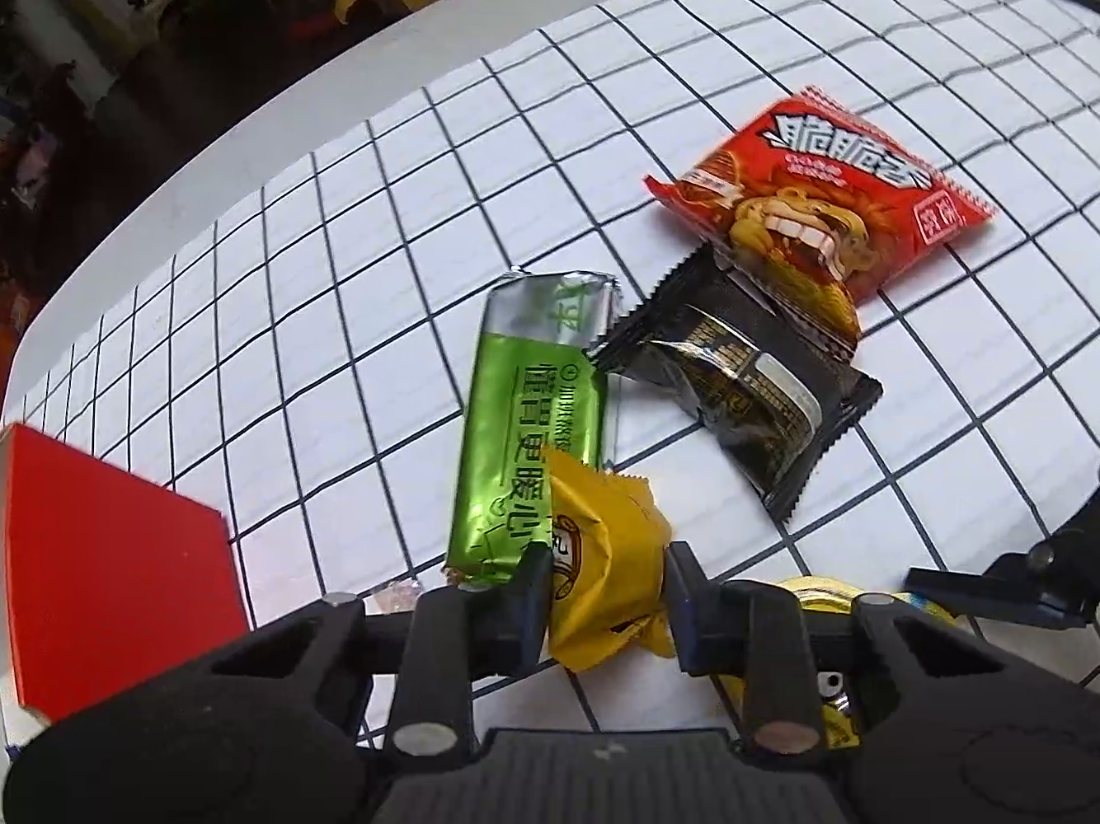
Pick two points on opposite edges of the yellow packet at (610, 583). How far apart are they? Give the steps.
Physical size ≈ 4.6 cm
Opposite edges: (610, 473), (610, 658)
Size in the image = 658 - 473 = 185 px
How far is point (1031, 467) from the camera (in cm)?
16.9
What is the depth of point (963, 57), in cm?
24.8
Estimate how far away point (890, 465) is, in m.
0.18
